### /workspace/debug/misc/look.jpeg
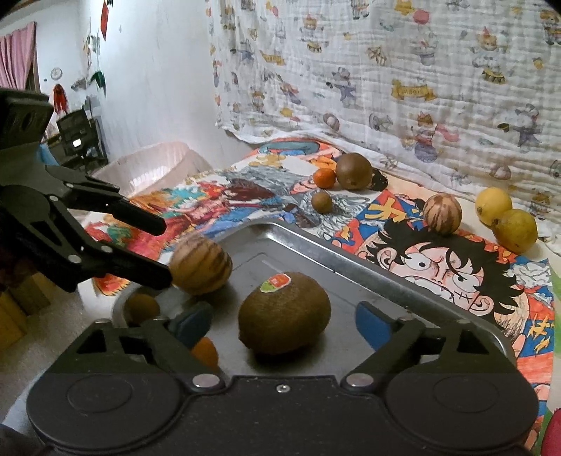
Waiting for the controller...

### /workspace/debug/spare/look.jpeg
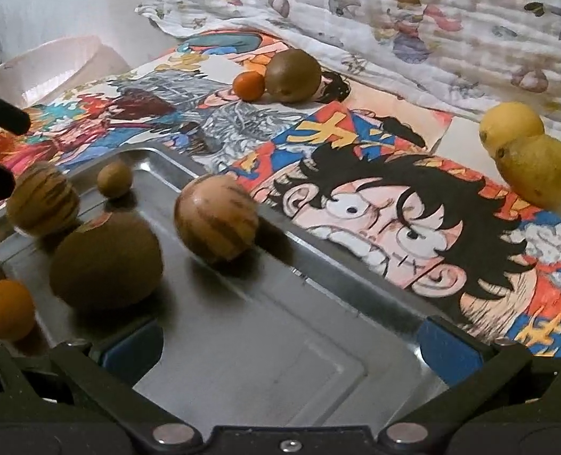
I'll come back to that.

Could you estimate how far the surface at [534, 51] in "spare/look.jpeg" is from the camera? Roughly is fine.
28 cm
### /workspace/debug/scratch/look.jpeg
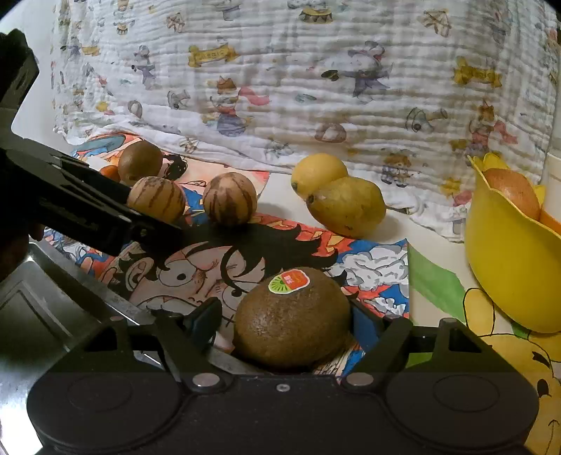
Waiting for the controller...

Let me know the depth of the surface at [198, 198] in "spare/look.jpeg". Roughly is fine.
21 cm
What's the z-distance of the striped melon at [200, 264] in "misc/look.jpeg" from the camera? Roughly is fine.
20 cm
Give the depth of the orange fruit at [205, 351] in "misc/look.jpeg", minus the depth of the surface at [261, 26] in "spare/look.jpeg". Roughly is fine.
-32 cm
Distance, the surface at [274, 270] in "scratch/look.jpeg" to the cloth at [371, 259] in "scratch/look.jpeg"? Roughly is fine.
8 cm
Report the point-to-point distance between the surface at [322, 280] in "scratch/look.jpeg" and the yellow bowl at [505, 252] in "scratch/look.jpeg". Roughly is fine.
15 cm
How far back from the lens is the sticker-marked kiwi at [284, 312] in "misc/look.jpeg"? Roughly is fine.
16 cm
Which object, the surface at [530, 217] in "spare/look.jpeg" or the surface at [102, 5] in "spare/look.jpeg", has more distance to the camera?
the surface at [102, 5] in "spare/look.jpeg"
